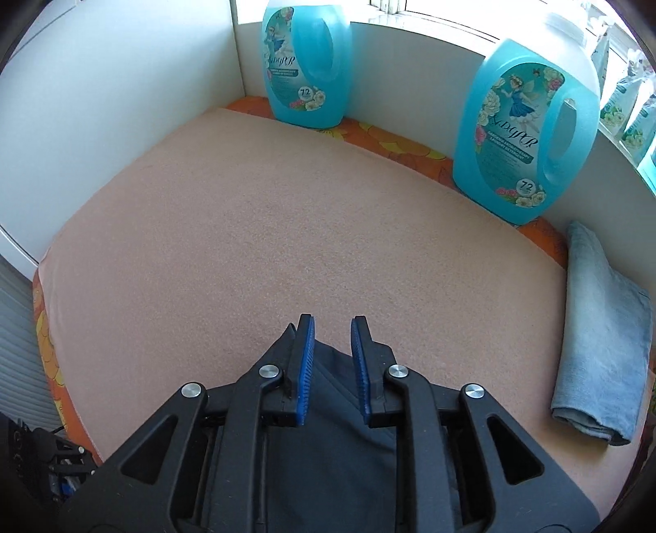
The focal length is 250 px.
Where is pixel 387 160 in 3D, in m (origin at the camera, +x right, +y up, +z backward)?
(0.082, 0.140, -0.332)

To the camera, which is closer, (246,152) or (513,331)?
(513,331)

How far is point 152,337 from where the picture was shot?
0.647 feet

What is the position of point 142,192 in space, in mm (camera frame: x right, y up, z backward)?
(-300, 107, -314)

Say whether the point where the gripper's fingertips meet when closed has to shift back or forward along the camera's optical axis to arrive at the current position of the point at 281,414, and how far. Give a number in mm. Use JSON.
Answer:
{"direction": "back", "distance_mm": 67}

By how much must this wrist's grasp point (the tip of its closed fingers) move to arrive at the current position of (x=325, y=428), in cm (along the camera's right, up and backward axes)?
(-0.4, -8.7, -2.6)

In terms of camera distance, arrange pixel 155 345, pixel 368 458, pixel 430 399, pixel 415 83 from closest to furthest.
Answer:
1. pixel 430 399
2. pixel 368 458
3. pixel 155 345
4. pixel 415 83

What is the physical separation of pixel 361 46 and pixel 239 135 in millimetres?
252

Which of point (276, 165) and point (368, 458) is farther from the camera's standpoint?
point (276, 165)

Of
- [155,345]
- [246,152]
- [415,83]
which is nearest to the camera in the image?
[155,345]

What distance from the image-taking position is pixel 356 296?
0.741ft

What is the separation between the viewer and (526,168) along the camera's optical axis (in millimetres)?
209

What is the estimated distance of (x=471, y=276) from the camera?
0.24 m

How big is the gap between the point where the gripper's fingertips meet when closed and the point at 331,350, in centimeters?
7.8

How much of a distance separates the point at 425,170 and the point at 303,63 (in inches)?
9.51

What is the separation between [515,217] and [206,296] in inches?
14.95

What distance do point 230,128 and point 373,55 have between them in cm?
28.0

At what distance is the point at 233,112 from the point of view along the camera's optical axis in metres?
0.44

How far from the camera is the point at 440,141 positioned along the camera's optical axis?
0.33 meters

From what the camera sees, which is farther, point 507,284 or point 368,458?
point 507,284

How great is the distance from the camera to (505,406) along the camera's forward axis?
0.16 metres

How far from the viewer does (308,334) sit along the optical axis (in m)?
0.10

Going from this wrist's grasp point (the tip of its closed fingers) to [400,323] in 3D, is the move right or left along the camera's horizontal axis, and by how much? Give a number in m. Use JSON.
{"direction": "right", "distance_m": 0.061}

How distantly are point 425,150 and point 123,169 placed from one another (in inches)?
22.52

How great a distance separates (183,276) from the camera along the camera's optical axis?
0.23m

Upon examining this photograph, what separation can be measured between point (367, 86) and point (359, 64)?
4.0cm

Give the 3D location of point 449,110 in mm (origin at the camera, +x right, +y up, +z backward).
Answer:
(170, 210, -283)
